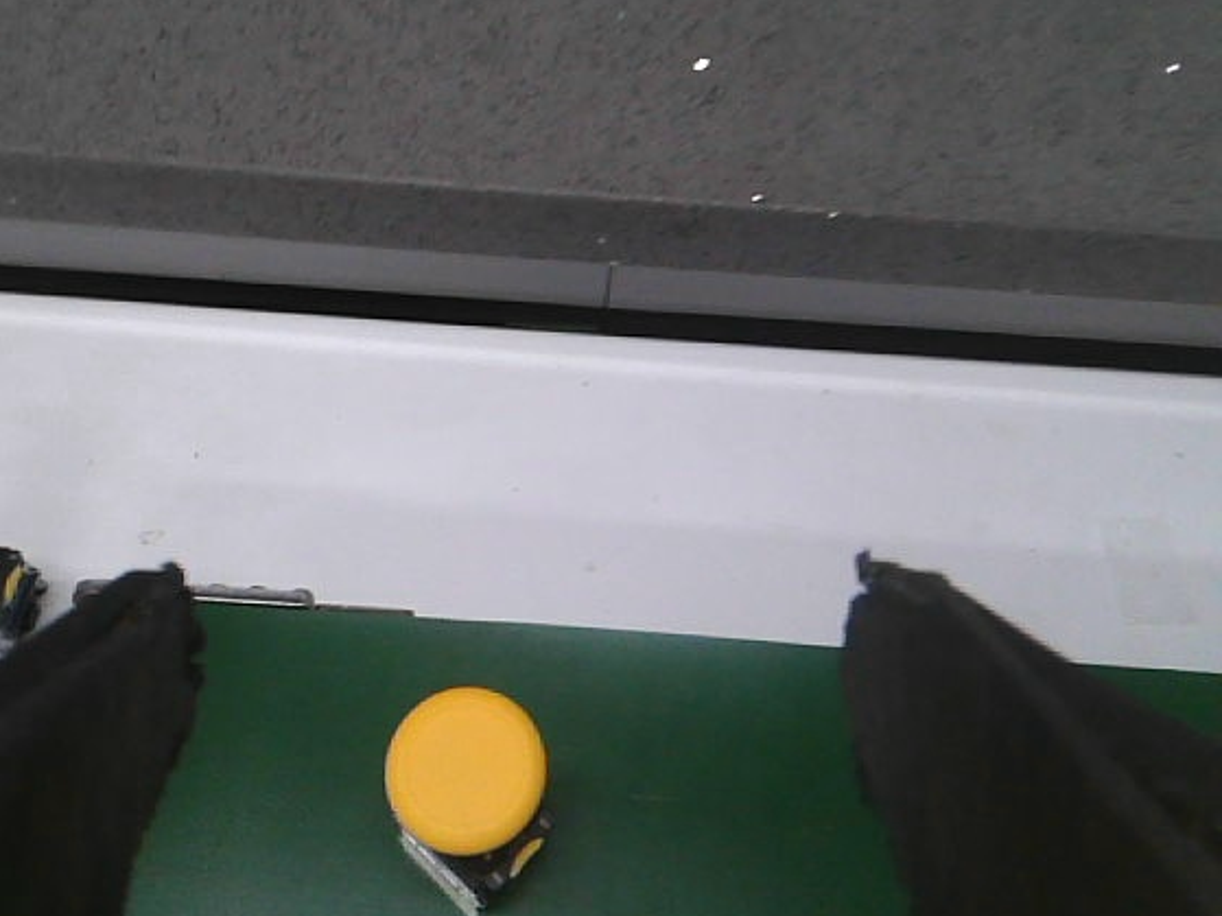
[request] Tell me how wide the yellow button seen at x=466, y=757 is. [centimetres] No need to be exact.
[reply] The span of the yellow button seen at x=466, y=757 from edge to edge is 4 cm.
